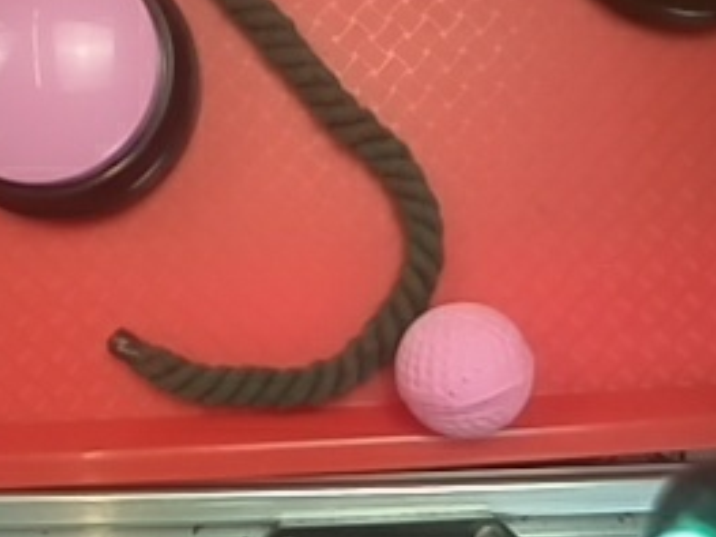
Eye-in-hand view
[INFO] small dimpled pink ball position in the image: x=469, y=369
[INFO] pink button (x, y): x=44, y=66
